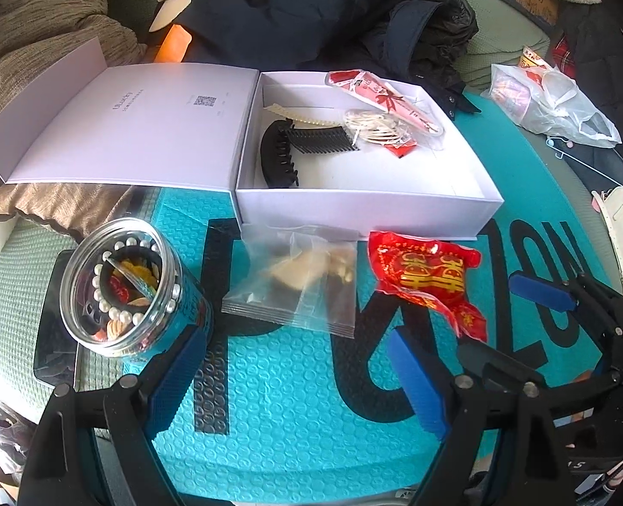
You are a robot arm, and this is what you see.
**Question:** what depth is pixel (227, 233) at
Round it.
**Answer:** Approximately 0.21 metres

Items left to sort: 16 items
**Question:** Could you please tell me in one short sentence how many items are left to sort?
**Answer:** There are 16 items left to sort.

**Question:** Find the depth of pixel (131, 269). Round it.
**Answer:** Approximately 0.13 metres

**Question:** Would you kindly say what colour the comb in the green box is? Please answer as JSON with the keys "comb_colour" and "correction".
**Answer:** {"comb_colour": "black", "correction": "The box is white or pale lilac, not green."}

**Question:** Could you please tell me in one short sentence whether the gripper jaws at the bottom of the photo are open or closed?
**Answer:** The gripper jaws are open.

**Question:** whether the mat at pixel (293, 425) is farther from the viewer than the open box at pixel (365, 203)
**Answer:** No

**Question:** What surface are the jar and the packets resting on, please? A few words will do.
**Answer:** A teal mat with black lettering

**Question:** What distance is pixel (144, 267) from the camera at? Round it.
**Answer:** Approximately 0.14 metres

